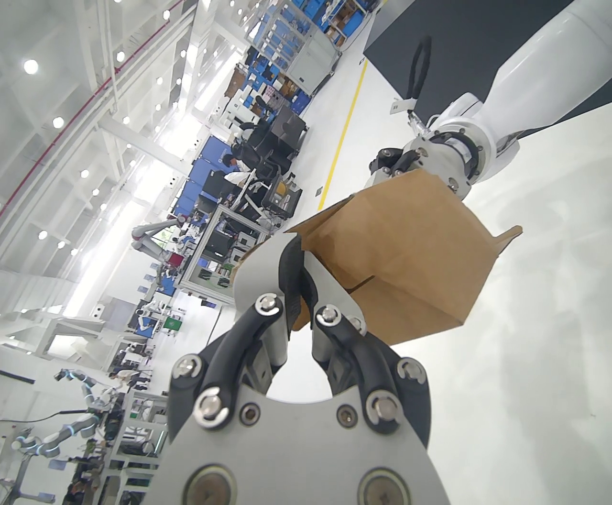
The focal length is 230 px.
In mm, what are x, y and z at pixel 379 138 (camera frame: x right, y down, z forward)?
(790, -1146, 2205)

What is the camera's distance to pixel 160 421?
10.187 feet

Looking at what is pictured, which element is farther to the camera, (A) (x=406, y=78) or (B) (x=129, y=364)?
(B) (x=129, y=364)

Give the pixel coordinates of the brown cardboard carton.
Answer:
(405,253)

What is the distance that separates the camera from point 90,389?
3544 mm

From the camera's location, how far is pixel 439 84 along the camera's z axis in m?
0.846

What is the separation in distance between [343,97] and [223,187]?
2.462 m

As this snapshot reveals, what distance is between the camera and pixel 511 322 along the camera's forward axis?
350 mm

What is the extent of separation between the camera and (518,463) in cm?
26.6

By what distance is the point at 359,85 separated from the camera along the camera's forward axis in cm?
325.1

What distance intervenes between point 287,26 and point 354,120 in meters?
3.764

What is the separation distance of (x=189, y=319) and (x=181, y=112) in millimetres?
7133

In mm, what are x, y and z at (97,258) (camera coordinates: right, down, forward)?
(-6696, 99, 7287)

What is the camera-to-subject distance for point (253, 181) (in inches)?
131.72

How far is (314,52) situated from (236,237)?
4637 millimetres

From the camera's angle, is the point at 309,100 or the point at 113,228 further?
the point at 113,228

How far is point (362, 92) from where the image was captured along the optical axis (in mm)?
3054

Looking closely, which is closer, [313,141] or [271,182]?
[271,182]
